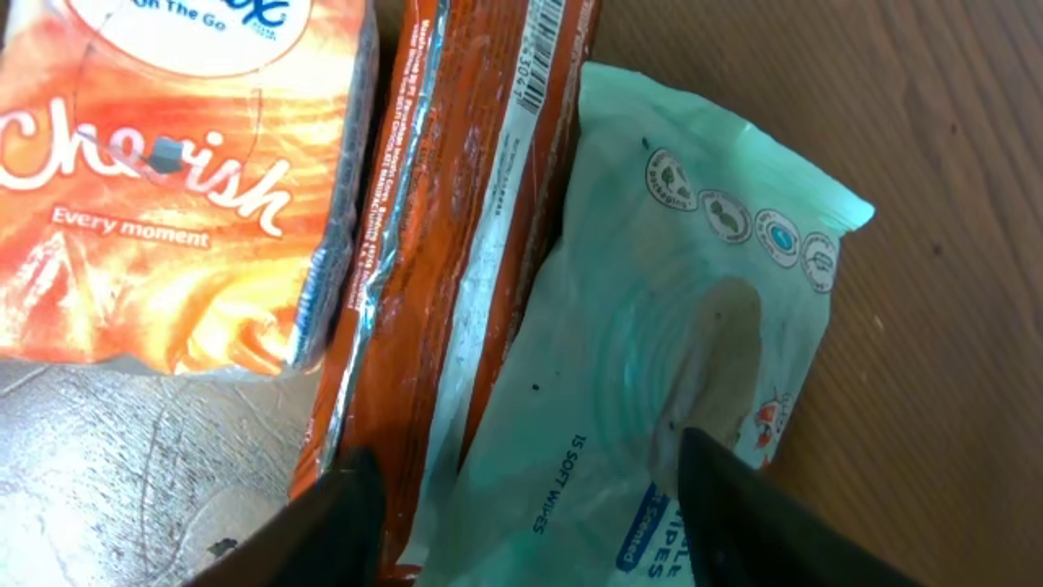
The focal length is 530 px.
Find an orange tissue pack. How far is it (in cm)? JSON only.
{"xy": [163, 180], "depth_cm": 8.4}
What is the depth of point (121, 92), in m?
0.082
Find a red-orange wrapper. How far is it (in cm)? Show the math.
Pixel: (473, 180)
Edges: (355, 260), (527, 301)
Span in the image = √((527 - 355)² + (301 - 260)²) = 177 px
Real span ≈ 3.3 cm
Distance = focal length × real span / span in the image = 530 × 3.3 / 177 = 9.9 cm
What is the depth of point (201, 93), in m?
0.085
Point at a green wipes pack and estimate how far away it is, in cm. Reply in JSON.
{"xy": [654, 341], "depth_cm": 10.2}
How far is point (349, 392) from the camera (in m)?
0.093
